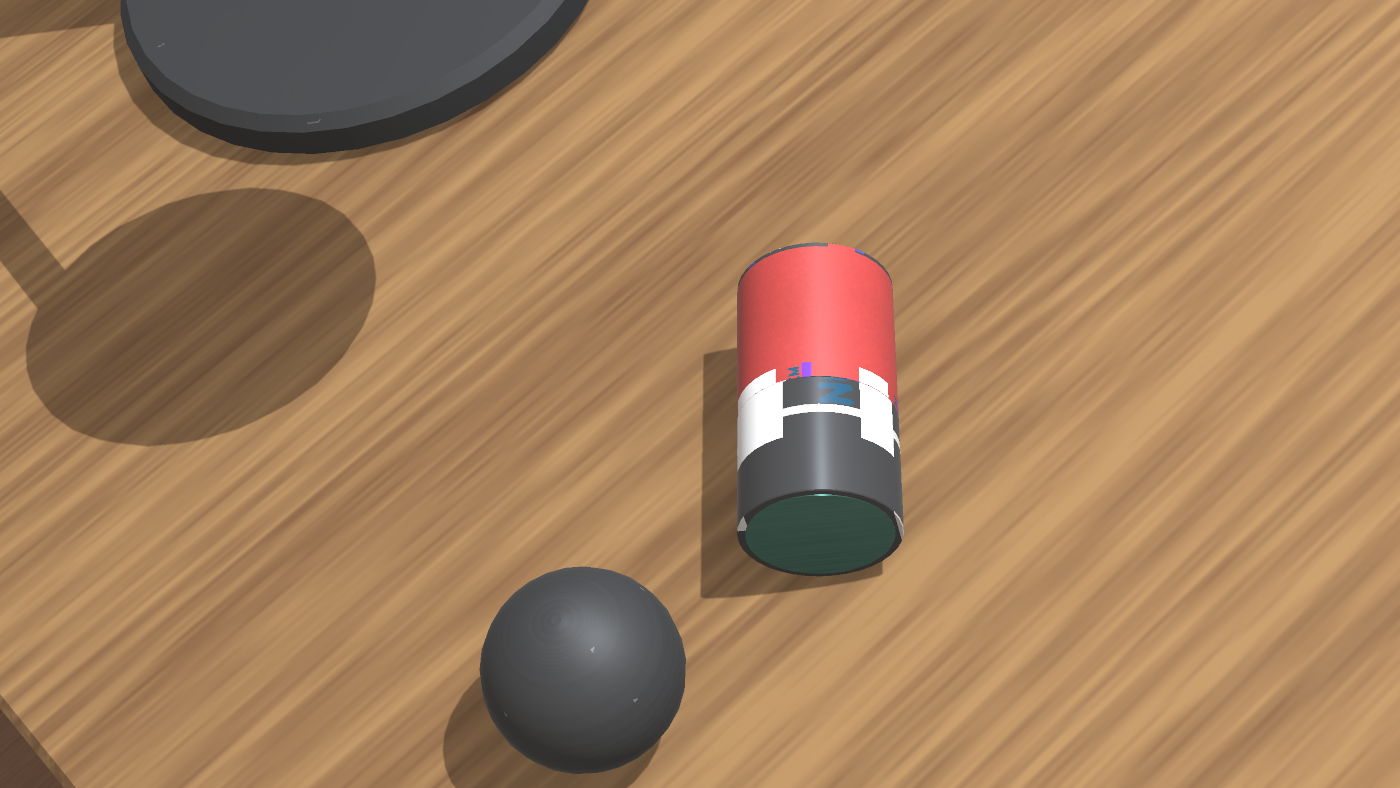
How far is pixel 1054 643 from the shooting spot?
0.456 metres

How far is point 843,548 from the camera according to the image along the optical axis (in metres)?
0.466

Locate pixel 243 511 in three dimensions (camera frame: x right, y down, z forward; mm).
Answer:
(-101, 26, 517)

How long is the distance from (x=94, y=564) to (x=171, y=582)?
0.020m

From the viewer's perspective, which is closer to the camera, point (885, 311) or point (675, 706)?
point (675, 706)

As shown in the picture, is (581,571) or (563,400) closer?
(581,571)

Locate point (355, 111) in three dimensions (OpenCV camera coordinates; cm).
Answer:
(-8.3, -6.8, 56.1)

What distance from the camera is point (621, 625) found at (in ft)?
1.433

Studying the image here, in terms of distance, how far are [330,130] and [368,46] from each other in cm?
2.5

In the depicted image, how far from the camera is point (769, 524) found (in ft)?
1.504

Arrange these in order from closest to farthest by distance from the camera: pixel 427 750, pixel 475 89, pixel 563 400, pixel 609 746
1. pixel 609 746
2. pixel 427 750
3. pixel 563 400
4. pixel 475 89

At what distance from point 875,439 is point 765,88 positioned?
0.127 m

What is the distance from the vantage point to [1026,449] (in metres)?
0.482

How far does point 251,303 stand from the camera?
1.808 ft

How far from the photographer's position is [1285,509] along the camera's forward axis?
18.17 inches

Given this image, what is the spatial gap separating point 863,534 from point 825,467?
0.019 meters

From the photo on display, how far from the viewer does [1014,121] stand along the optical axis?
532mm
